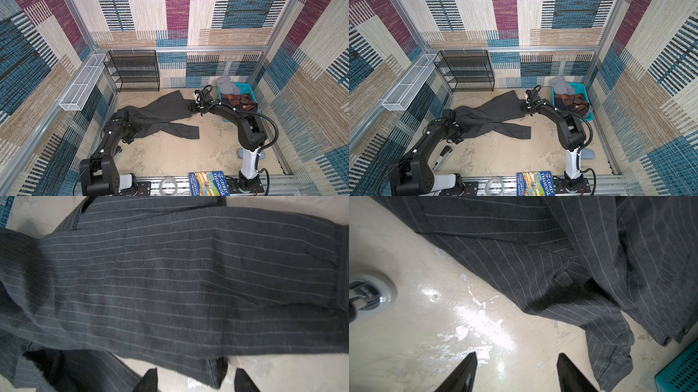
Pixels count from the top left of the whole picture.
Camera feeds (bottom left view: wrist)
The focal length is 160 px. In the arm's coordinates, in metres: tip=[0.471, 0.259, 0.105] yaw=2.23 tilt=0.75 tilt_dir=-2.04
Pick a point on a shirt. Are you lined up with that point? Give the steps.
Shirt: at (30, 265)
Spot straight below the gripper: (220, 357)
Error right in the image ≈ -0.314 m
Error up in the image ≈ 0.122 m
Image right, in the arm's axes = (cos(yaw), sin(yaw)) = (cos(2.23), sin(2.23)) = (-0.612, 0.790)
Image up, in the arm's axes = (-sin(yaw), cos(yaw)) = (-0.790, -0.612)
Move = error right · image right + error up · image up = -0.314 · (-0.612, 0.790) + 0.122 · (-0.790, -0.612) = (0.096, -0.323) m
New position = tip + move = (0.471, 0.259) + (0.096, -0.323) = (0.567, -0.064) m
Distance to move = √(0.096² + (-0.323)²) = 0.337 m
Lined up (within 0.02 m)? 0.337 ≥ 0.02, so no
